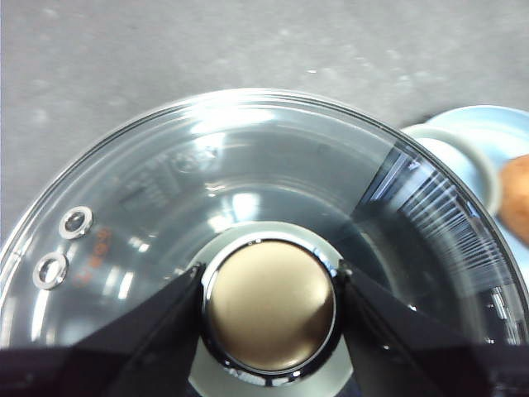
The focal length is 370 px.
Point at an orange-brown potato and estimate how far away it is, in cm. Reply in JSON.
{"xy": [515, 173], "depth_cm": 30.6}
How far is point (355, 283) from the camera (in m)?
0.112
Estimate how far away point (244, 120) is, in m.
0.203
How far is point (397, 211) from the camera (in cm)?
20.4
